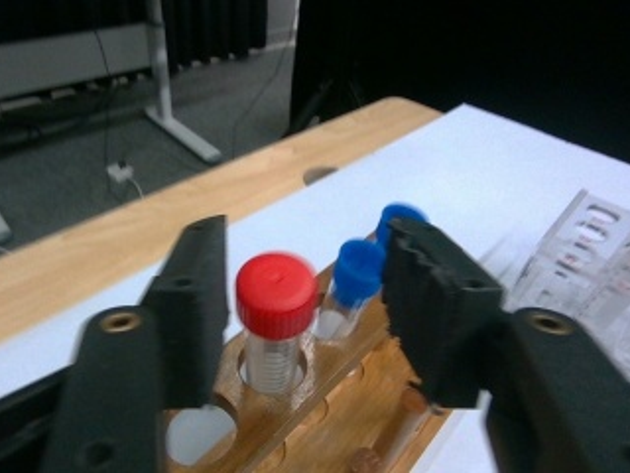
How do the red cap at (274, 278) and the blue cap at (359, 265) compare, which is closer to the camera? the red cap
